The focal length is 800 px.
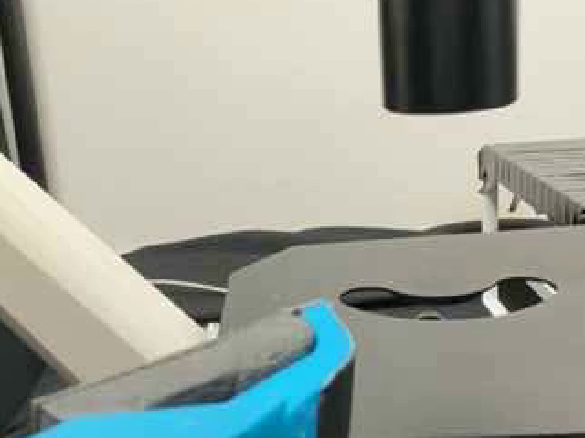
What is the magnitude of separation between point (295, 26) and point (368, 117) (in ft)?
0.54

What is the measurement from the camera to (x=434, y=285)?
0.33 meters

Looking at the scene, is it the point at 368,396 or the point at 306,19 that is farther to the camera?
the point at 306,19

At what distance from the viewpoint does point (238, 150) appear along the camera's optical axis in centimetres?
116.7

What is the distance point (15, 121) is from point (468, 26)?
1006 mm

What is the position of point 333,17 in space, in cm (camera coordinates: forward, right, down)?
(111.0, 5.6, -27.9)

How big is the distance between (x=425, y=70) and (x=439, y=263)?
119mm

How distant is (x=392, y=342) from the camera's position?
0.928 ft

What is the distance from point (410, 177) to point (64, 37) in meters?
0.54

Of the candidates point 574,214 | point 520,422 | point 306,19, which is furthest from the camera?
point 306,19

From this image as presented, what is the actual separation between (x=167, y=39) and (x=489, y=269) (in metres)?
0.87

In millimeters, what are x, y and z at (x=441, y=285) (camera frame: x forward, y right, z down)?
(329, 60, 27)

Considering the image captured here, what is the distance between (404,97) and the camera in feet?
0.87

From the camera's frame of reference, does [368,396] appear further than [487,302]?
No

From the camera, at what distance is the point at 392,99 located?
0.27 m

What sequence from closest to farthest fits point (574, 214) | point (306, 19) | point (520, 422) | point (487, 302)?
point (520, 422)
point (487, 302)
point (574, 214)
point (306, 19)

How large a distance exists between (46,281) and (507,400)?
6.40 inches

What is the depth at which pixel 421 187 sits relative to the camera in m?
1.16

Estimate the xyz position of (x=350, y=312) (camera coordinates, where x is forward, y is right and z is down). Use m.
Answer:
(0.310, 0.022, 0.036)

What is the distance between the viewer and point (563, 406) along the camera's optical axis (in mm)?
234

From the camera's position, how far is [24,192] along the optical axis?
29.8 centimetres

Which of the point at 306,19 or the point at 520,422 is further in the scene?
the point at 306,19

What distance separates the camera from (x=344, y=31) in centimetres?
111.4
